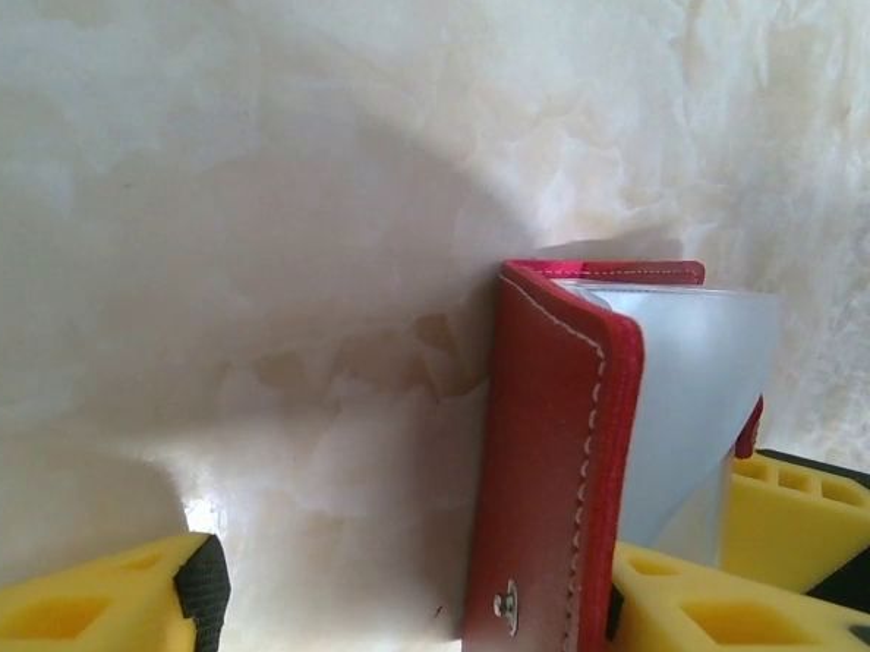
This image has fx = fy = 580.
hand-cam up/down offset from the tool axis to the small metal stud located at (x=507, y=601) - down: 2 cm
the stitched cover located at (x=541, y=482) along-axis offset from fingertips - 1 cm
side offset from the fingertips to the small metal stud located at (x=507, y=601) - right: 2 cm
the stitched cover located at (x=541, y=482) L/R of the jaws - right
